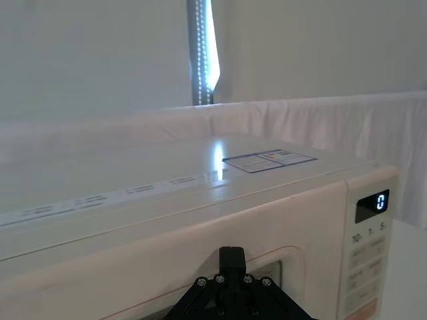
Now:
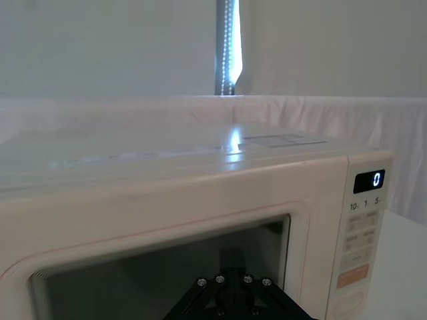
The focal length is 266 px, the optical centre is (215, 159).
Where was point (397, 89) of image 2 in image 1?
[380, 83]
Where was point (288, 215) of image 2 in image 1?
[279, 262]
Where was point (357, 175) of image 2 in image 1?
[358, 201]
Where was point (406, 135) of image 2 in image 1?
[395, 131]
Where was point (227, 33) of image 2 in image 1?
[201, 36]
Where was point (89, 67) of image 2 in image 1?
[49, 83]
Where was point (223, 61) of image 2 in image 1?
[199, 67]
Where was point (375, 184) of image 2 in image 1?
[379, 208]
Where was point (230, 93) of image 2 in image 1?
[208, 100]
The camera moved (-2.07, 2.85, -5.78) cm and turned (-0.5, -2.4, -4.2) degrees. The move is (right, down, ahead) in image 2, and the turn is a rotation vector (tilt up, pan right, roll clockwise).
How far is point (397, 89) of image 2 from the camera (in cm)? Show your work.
In image 1: (380, 83)
Lens distortion: small
With the camera's turn undone = (380, 83) rotated by (0.5, 2.4, 4.2) degrees = (402, 91)
Shift in x = 402 − 397 = 5 px, too small to triangulate
Estimated depth ≈ 119.9 cm
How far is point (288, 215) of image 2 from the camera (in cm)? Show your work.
In image 1: (279, 262)
Lens distortion: small
With the camera's turn undone = (279, 262) rotated by (0.5, 2.4, 4.2) degrees = (283, 265)
Shift in y = 265 − 215 = 50 px
Pixels from centre = 265 − 159 = 106 px
Depth = (focal length × move down − pixels from centre × move ahead) / shift = (266 × 2.85 − 106 × (-5.78)) / 50 = (758.1 − (-612.68)) / 50 = 1370.78 / 50 = 27.4 cm
